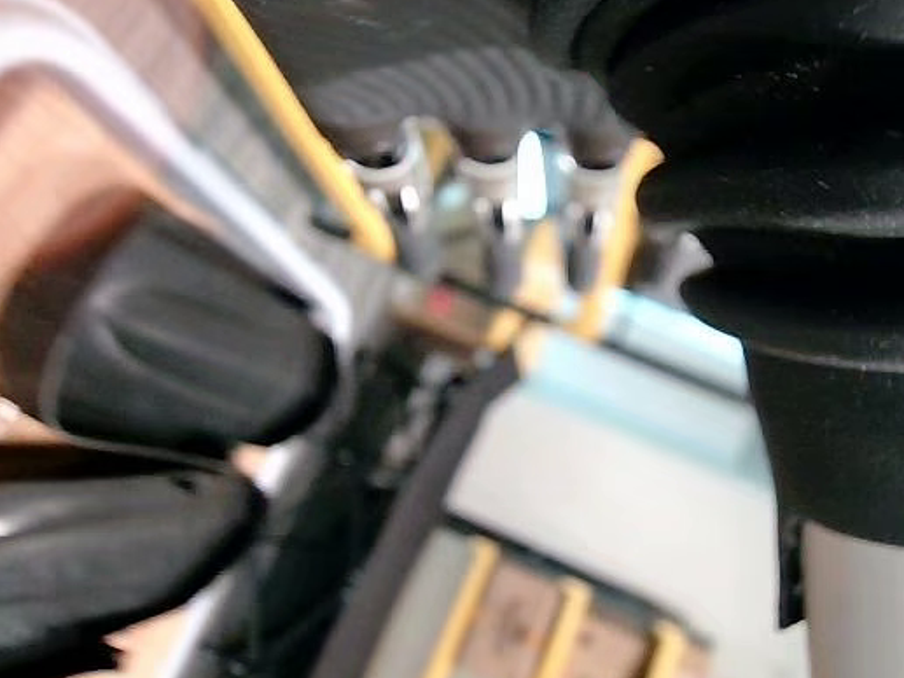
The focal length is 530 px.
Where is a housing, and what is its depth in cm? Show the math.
Position in the image: (152, 353)
Edges: (142, 445), (253, 271)
Apparent span = sqrt((253 - 142)^2 + (445 - 271)^2) = 206 px
Actual span: about 13.1 cm
Depth = focal length * actual span / apparent span = 530 * 13.1 / 206 = 33.7 cm
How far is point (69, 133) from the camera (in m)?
0.236
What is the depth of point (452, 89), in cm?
7.6
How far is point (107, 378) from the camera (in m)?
0.287
